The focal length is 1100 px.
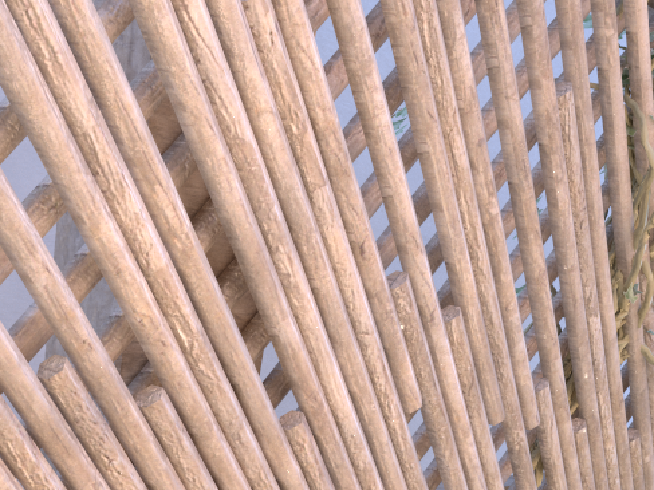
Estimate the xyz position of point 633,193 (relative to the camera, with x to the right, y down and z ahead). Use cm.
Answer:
(48, -6, 203)

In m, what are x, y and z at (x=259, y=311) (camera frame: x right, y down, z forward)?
(-0.07, 0.07, 1.34)

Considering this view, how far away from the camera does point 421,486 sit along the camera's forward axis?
163 cm

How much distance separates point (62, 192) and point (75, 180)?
0.02 metres

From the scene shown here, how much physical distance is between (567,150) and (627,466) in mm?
697

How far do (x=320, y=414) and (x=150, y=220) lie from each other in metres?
0.37

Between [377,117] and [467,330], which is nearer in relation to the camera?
[377,117]

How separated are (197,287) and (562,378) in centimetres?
87

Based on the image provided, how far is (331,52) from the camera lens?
3.49 meters

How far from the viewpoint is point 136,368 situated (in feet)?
4.23

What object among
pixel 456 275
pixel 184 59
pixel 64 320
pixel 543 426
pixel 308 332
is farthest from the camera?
pixel 543 426

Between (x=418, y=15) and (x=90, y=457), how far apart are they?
635mm

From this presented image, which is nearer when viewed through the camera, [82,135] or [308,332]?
[82,135]

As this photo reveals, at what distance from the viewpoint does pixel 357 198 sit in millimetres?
1417

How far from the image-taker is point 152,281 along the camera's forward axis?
1.18 metres

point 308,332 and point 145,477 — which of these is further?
point 308,332

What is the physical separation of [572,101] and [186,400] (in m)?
0.78

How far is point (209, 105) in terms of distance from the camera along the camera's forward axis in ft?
4.00

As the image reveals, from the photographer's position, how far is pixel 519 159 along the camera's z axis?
169 centimetres

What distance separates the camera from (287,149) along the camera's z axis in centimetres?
131

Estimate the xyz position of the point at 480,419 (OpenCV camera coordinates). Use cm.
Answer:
(23, 25, 173)

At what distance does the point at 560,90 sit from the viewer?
1.76 metres

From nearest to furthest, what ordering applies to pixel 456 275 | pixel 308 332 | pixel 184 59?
pixel 184 59 < pixel 308 332 < pixel 456 275
